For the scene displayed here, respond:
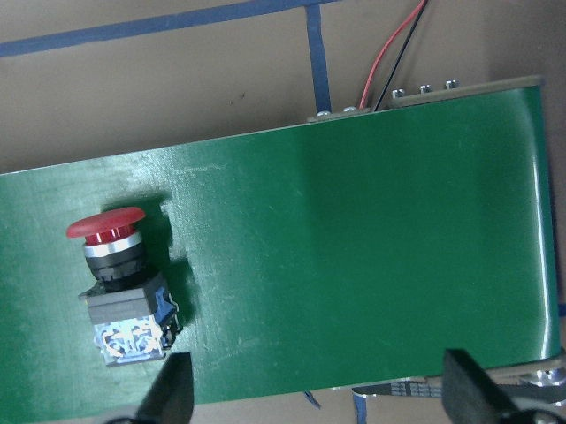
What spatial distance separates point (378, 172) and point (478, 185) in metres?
0.054

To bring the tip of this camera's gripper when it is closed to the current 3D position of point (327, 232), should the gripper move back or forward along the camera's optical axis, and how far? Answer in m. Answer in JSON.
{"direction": "forward", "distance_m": 0.070}

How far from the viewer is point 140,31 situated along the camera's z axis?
288mm

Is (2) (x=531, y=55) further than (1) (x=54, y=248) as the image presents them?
Yes

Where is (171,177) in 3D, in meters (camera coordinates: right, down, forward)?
(-0.064, -0.019, 0.230)

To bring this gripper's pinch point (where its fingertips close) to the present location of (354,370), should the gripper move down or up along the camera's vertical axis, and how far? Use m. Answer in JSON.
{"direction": "down", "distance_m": 0.034}

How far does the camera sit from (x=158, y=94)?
0.961ft

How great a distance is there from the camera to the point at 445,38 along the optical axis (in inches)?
10.94

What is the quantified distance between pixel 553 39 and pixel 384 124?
0.155 m

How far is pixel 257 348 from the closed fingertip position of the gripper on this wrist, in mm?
87

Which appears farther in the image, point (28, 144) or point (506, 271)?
point (28, 144)

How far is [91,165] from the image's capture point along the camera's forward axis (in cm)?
23.1

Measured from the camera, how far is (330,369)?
23.7 cm

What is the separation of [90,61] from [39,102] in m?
0.049

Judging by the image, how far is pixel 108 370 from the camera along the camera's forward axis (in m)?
0.245

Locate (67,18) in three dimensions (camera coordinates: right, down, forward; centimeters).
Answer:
(-15.4, -13.7, 28.9)

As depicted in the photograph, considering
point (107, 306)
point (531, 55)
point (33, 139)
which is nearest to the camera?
point (107, 306)

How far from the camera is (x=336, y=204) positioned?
228 mm

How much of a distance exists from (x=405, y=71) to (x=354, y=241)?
13.2 cm

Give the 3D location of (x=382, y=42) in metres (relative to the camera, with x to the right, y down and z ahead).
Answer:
(0.067, -0.116, 0.281)

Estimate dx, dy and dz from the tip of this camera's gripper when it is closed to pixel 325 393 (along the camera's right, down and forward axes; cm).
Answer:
(1.9, 8.3, 15.8)

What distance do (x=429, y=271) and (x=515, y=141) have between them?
83 mm

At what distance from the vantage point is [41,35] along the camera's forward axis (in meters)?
0.292

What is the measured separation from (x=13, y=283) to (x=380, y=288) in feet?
0.709

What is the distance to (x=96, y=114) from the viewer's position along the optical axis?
0.297 meters

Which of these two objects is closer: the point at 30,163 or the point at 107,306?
the point at 107,306

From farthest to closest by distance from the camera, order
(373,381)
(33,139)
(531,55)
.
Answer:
(33,139)
(531,55)
(373,381)
